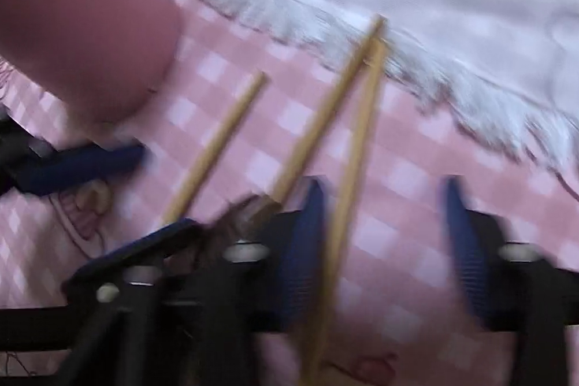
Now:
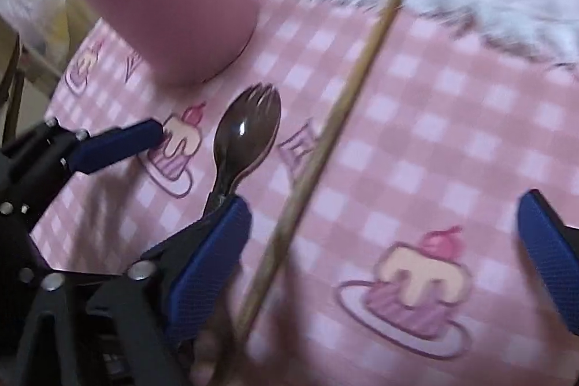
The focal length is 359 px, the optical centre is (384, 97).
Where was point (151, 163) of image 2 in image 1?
[63, 211]
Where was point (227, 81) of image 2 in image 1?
[139, 127]
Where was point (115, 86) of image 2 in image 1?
[31, 101]
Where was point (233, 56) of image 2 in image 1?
[147, 94]
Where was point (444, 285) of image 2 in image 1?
out of view
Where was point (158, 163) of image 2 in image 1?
[70, 214]
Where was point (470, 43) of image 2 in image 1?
[439, 126]
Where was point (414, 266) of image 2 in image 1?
out of view
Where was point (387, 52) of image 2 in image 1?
[330, 124]
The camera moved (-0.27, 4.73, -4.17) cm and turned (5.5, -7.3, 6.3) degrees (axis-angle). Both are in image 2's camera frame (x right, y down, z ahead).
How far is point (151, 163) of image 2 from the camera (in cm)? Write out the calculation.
Same point in image 1: (63, 211)
Lens distortion: too large to triangulate
Depth ≈ 16.9 cm
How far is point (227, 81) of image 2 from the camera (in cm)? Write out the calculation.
Same point in image 1: (139, 127)
Lens distortion: too large to triangulate
Depth ≈ 18.7 cm
